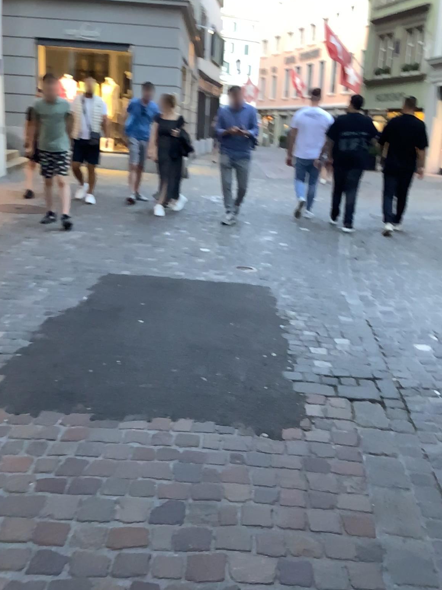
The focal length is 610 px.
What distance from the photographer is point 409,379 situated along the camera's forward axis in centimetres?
316

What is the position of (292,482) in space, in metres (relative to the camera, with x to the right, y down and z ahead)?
(0.26, 0.67, 2.21)

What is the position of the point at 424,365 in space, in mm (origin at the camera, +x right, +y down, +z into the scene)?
(1117, 384, 3353)

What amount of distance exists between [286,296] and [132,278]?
1.17 metres

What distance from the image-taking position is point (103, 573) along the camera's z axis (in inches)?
68.2

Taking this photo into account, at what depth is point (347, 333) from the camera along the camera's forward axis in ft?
12.5

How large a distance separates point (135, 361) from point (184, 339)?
43cm

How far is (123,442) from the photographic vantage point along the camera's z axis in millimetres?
2394

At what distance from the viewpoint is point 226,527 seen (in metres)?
1.94

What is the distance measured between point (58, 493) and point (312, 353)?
1761 mm

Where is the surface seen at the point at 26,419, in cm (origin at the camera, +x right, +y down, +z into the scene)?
(-79, 50, 253)

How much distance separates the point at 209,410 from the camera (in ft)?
8.87

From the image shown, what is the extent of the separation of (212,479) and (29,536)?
63 cm

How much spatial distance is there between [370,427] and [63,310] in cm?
207

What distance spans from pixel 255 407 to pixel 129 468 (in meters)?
0.73

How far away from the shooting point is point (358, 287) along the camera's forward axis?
15.8 feet

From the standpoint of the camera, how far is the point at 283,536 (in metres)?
1.93

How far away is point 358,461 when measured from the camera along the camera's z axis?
238cm
